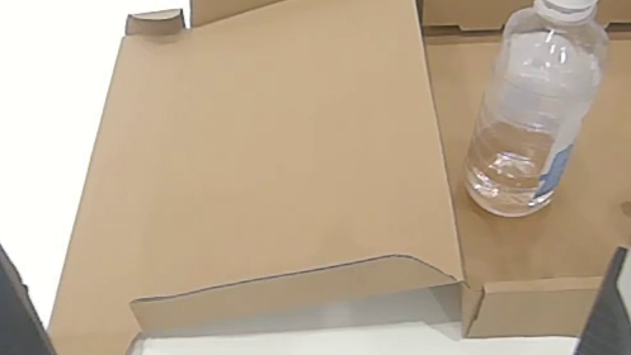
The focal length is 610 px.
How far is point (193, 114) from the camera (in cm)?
49.1
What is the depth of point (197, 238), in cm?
41.7
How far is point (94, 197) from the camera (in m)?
0.463
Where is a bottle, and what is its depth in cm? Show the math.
Location: (550, 65)
Endpoints: (494, 70), (592, 101)
Size in pixels = √((592 - 494)² + (101 - 70)²) = 103 px
True size ≈ 5.7 cm
Distance = focal length · true size / size in pixels = 610 · 5.7 / 103 = 33.8 cm
